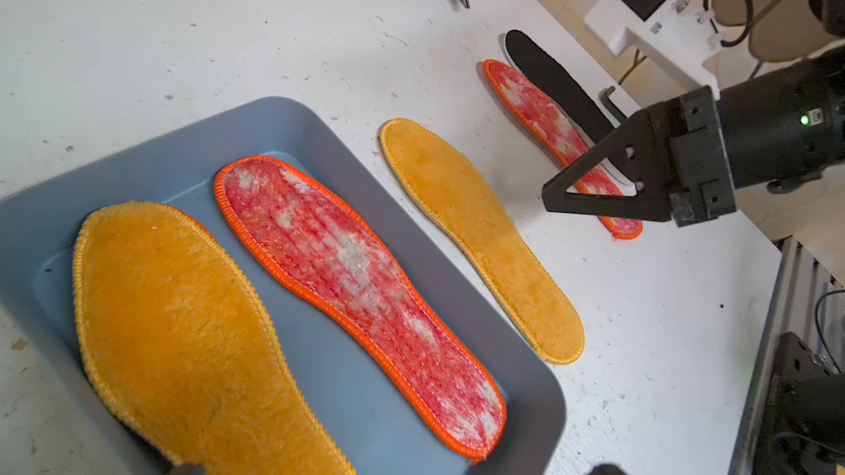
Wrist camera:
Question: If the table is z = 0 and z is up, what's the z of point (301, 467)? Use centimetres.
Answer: 1.8 cm

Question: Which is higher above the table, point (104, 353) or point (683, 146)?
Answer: Point (683, 146)

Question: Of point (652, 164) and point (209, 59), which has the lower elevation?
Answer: Point (209, 59)

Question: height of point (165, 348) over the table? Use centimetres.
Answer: 2.0 cm

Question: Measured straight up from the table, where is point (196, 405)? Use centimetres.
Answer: 2.0 cm

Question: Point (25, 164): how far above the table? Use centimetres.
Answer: 0.0 cm

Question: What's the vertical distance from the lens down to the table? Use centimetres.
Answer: 23.1 cm

